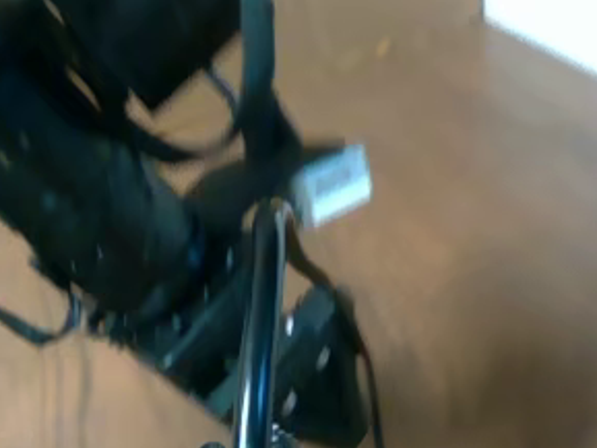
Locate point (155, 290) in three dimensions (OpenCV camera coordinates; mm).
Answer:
(-53, 25, 244)

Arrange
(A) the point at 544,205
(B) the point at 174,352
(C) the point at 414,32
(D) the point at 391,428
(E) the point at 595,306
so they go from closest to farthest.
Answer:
(B) the point at 174,352
(D) the point at 391,428
(E) the point at 595,306
(A) the point at 544,205
(C) the point at 414,32

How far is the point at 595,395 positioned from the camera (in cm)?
44.0

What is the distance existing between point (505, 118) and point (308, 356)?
21.16 inches

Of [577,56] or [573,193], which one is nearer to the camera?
[573,193]

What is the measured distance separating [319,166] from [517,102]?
0.506 meters

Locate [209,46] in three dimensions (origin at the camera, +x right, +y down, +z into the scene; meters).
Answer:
(-0.030, -0.059, 0.227)

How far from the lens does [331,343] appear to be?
24.5 centimetres

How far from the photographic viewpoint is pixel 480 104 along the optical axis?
74.2cm

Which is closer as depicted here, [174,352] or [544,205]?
[174,352]

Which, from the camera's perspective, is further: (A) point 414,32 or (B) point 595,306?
(A) point 414,32

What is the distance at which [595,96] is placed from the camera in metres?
0.711

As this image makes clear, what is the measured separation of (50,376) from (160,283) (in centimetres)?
35.9

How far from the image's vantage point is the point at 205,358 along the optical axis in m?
0.238

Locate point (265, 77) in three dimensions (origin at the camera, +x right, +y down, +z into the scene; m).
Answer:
(-0.013, -0.053, 0.249)

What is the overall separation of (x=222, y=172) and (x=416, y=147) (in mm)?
450

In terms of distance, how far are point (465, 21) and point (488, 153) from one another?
314 millimetres

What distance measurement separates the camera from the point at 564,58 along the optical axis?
0.780 metres

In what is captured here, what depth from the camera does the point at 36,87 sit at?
8.23 inches

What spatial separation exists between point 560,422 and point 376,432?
4.48 inches

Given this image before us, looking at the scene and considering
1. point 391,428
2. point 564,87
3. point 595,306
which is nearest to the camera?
point 391,428

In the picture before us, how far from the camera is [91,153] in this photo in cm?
22.3

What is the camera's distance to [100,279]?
0.236 meters
